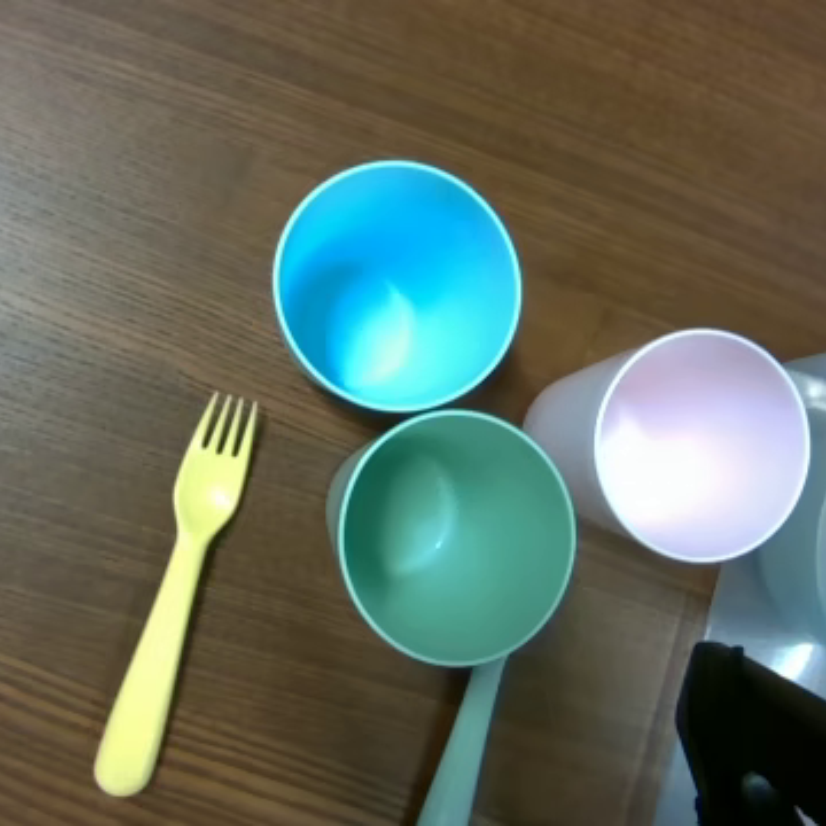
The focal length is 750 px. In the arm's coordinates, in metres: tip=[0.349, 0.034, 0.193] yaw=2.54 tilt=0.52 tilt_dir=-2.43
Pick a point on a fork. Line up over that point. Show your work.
Fork: pixel (216, 462)
Where the gripper would land: (250, 519)
Gap right in the picture ≈ -0.014 m
Gap up in the picture ≈ 0.023 m
Picture right, in the arm's axes = (cos(yaw), sin(yaw)) = (cos(2.54), sin(2.54)) = (-0.824, 0.566)
Picture up, in the arm's axes = (-sin(yaw), cos(yaw)) = (-0.566, -0.824)
Move = gap right × picture right + gap up × picture up = -0.014 × (-0.824, 0.566) + 0.023 × (-0.566, -0.824) = (-0.001, -0.027) m
Target = tip + move = (0.349, 0.034) + (-0.001, -0.027) = (0.348, 0.007) m
Length of the move = √((-0.001)² + (-0.027)²) = 0.027 m
Already lined up (within 0.02 m)? 0.027 ≥ 0.02, so no
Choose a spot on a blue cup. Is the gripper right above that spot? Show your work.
Blue cup: pixel (395, 253)
Where the gripper would land: (250, 519)
Gap right in the picture ≈ 0.053 m
Gap up in the picture ≈ 0.103 m
Picture right, in the arm's axes = (cos(yaw), sin(yaw)) = (cos(2.54), sin(2.54)) = (-0.824, 0.566)
Picture up, in the arm's axes = (-sin(yaw), cos(yaw)) = (-0.566, -0.824)
Move = gap right × picture right + gap up × picture up = 0.053 × (-0.824, 0.566) + 0.103 × (-0.566, -0.824) = (-0.102, -0.055) m
Target = tip + move = (0.349, 0.034) + (-0.102, -0.055) = (0.247, -0.021) m
Length of the move = √((-0.102)² + (-0.055)²) = 0.116 m
Lined up (within 0.02 m)? 0.116 ≥ 0.02, so no
